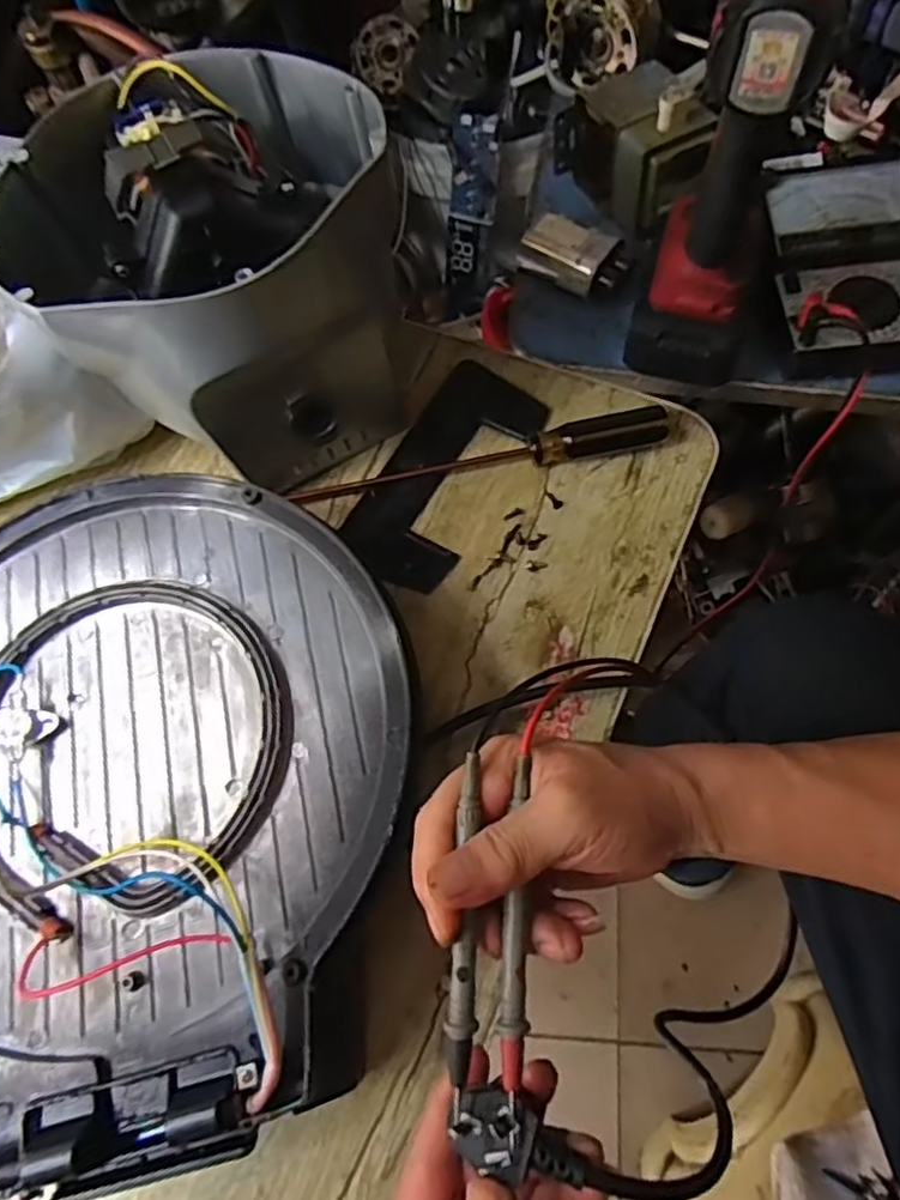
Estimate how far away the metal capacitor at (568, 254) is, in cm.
54.4
